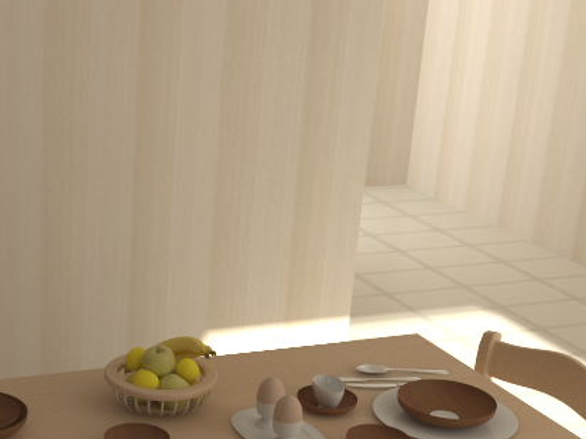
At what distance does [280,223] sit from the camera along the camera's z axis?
4.54 meters

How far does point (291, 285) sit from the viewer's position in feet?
15.2

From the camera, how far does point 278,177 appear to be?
4.49 meters

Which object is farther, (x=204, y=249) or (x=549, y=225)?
(x=549, y=225)

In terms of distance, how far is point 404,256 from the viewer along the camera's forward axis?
641cm

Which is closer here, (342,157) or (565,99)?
(342,157)

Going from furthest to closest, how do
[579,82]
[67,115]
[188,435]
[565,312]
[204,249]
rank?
[579,82], [565,312], [204,249], [67,115], [188,435]

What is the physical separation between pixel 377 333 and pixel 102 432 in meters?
2.98

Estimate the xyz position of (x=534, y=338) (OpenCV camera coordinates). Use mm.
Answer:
(1019, 508, 5408)

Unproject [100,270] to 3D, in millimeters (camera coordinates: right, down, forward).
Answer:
(-657, 172, 4255)

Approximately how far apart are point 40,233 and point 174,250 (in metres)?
0.50

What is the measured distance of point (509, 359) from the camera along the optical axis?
9.68ft

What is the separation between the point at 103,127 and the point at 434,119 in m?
3.75

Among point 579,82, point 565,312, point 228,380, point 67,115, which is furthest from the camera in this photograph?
point 579,82

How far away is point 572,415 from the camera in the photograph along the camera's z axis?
15.2 feet

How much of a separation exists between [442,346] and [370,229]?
170 cm

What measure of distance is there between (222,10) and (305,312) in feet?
3.87

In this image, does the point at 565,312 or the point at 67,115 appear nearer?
the point at 67,115

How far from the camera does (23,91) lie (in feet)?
13.0

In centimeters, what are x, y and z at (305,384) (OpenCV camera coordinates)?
(3, 36, 274)

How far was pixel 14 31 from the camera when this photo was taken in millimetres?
3898

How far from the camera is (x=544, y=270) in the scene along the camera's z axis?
20.9 ft

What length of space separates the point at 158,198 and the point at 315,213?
0.63 meters
